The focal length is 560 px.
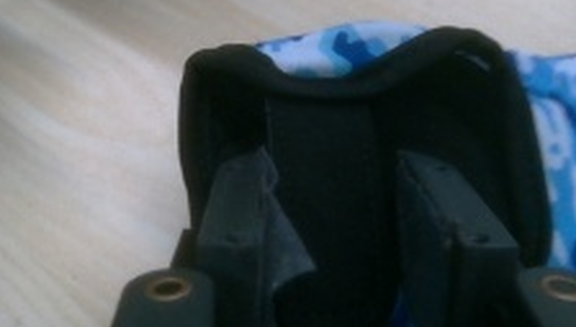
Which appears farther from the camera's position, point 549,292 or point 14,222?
point 14,222

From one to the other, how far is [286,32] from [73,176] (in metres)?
0.073

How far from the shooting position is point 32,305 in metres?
0.134

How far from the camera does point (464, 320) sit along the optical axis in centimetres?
7.1

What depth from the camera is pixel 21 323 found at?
13.2 centimetres

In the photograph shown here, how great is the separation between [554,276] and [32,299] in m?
0.117

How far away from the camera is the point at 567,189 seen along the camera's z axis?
11.8 centimetres

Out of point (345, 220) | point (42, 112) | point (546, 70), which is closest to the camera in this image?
point (345, 220)

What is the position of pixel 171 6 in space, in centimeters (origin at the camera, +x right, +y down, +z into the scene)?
(-3.6, -4.8, 17.1)

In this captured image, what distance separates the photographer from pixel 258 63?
9.3cm

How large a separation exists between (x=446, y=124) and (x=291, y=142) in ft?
0.089

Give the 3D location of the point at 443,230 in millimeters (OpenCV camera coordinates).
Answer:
(20, 9, 72)

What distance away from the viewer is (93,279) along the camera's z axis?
13.6cm

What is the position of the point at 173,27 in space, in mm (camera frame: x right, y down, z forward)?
(-35, -41, 168)

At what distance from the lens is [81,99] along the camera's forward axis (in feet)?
0.519

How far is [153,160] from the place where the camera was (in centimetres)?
14.9

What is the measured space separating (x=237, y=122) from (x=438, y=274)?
0.141ft

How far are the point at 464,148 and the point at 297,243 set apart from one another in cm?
3.3

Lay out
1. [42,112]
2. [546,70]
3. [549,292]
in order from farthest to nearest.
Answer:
[42,112] → [546,70] → [549,292]

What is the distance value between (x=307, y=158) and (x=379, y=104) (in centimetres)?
1.6

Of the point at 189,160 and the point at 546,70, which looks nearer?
the point at 189,160

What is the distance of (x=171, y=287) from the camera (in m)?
0.068

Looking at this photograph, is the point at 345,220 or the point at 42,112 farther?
the point at 42,112
